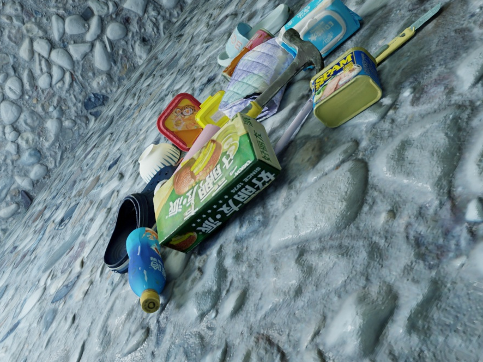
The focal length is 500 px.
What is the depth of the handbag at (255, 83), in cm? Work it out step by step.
Edges: (275, 37), (229, 117)
True size across the view ≈ 18.9 cm
Size in the image = √((275 − 229)² + (117 − 37)²) = 92 px
Distance = focal length × true size ÷ size in the image = 500 × 18.9 ÷ 92 = 102.7 cm
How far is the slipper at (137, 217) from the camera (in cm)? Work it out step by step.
Edges: (164, 167), (122, 273)
True size across the view ≈ 23.5 cm
Size in the image = √((164 − 122)² + (273 − 167)²) = 114 px
Distance = focal length × true size ÷ size in the image = 500 × 23.5 ÷ 114 = 103.1 cm
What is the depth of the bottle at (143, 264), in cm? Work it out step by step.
Edges: (143, 227), (149, 313)
True size across the view ≈ 15.0 cm
Size in the image = √((149 − 143)² + (313 − 227)²) = 86 px
Distance = focal length × true size ÷ size in the image = 500 × 15.0 ÷ 86 = 87.2 cm
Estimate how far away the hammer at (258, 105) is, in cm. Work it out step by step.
Edges: (177, 167), (322, 58)
True size across the view ≈ 32.8 cm
Size in the image = √((322 − 177)² + (167 − 58)²) = 181 px
Distance = focal length × true size ÷ size in the image = 500 × 32.8 ÷ 181 = 90.6 cm
